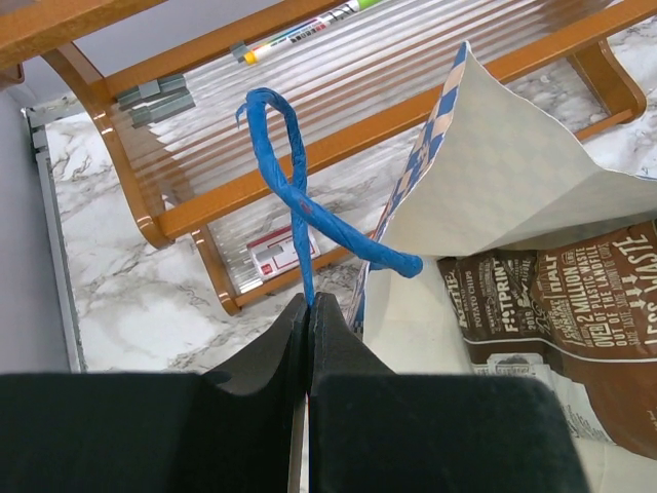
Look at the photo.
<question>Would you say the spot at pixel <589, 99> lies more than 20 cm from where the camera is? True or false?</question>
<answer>True.</answer>
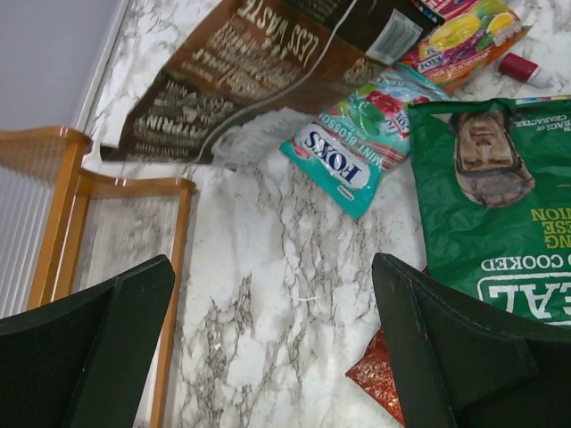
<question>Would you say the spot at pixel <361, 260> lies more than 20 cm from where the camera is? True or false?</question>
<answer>True.</answer>
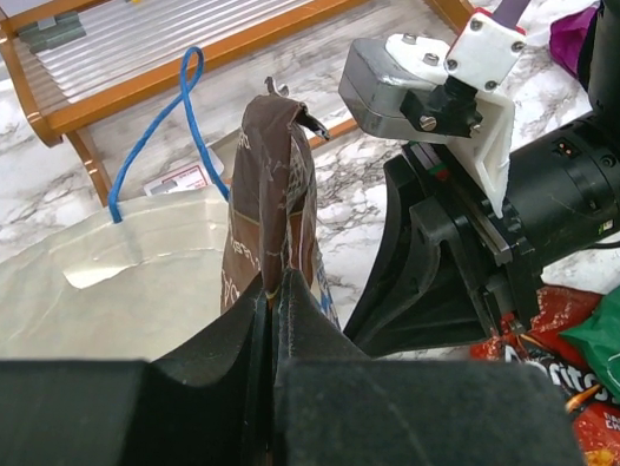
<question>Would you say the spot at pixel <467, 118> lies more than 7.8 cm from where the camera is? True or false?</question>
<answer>True.</answer>
